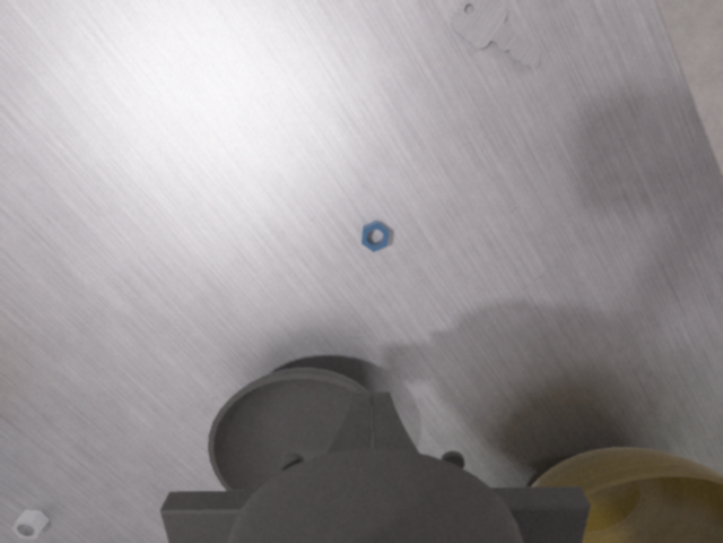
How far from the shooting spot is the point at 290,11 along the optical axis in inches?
6.92

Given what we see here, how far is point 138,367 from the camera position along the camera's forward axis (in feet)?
0.781

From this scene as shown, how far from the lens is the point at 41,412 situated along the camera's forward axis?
0.817 feet

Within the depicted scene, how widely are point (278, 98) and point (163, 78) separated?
0.166 ft

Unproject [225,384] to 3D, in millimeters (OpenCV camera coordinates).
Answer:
(-78, 65, 242)

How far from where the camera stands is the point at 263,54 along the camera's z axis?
18.2 cm

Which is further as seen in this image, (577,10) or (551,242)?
(551,242)

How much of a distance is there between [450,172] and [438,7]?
68mm

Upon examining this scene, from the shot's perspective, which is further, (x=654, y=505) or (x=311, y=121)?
(x=654, y=505)

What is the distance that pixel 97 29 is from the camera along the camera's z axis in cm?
17.8

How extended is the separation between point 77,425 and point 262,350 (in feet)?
0.416

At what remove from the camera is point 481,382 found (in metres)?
0.243

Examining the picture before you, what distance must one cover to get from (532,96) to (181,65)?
15.5 cm

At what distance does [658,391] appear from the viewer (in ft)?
0.805

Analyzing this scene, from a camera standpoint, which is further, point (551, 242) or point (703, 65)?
point (703, 65)

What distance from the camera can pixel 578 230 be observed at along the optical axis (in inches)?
8.28

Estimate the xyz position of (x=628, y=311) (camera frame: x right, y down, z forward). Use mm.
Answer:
(144, 22, 227)

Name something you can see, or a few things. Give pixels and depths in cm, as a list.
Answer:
- nut (379, 243): 20.8 cm
- bowl (645, 499): 27.0 cm
